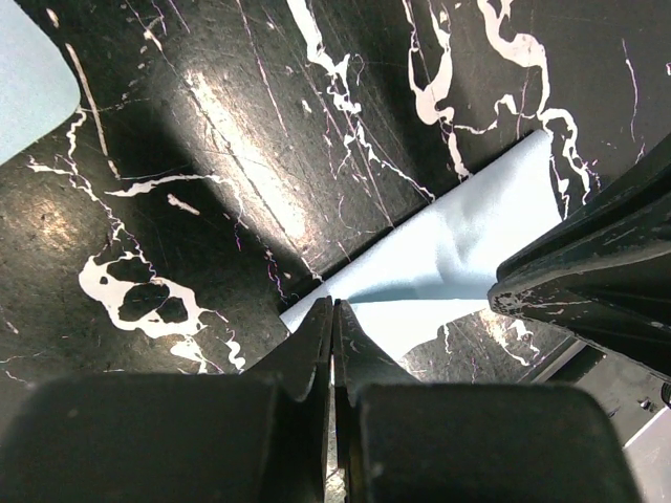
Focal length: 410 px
So how much further back is pixel 194,276 than pixel 143,25, then? Use millimetres. -> The gap is 30 millimetres.
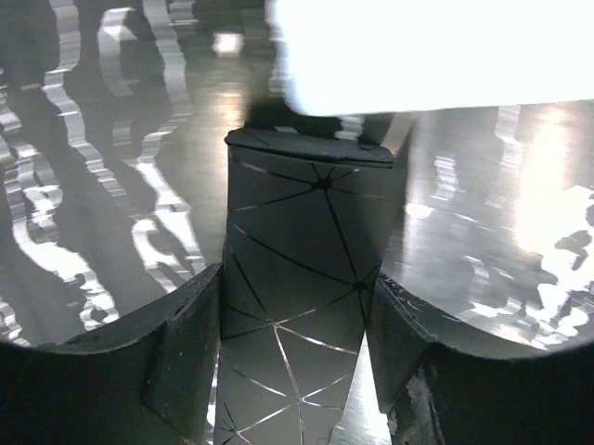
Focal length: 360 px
So how much further back is pixel 103,162 than pixel 180,315, then? Use millimetres. -> The gap is 52 millimetres.
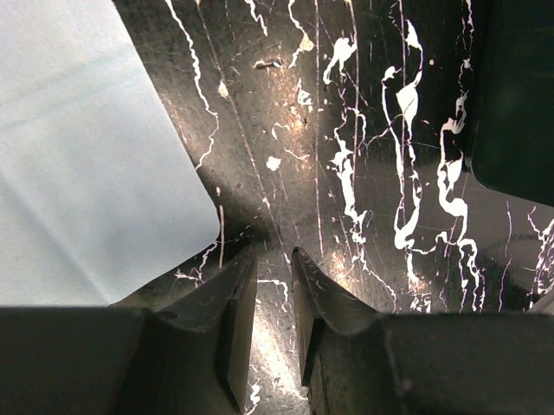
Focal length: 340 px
So how much further back is pixel 518,20 than pixel 89,159, then? Use millimetres. -> The gap is 49 millimetres.
